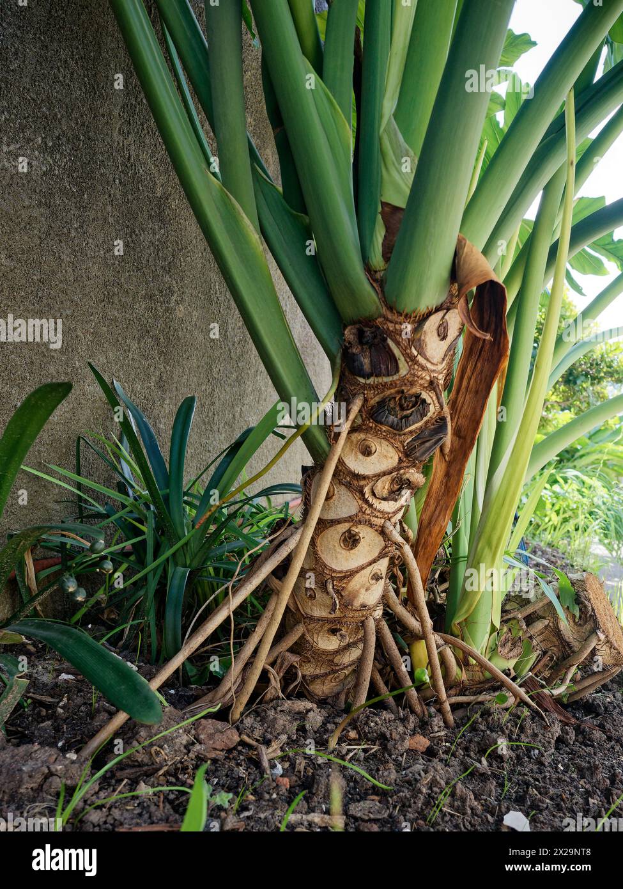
Question: For the large green leaf at (98, 667) and the green grass blade at (140, 460), which is farther from the camera?
A) the large green leaf
B) the green grass blade
Answer: B

Question: Determine whether the large green leaf at (98, 667) is wider than 2.8 inches.
A) Yes
B) No
Answer: B

